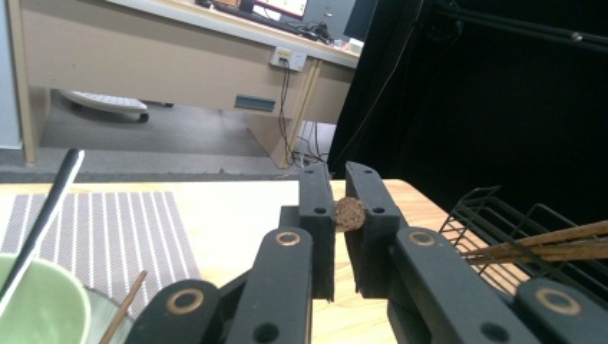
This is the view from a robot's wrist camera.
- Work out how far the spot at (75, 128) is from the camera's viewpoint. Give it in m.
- 1.536 m
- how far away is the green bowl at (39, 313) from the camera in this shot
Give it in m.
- 0.189 m
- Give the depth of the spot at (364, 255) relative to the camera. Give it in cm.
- 8.0 cm
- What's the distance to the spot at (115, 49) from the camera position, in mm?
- 1177 mm
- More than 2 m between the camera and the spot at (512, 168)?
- No
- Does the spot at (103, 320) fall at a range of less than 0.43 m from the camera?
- Yes
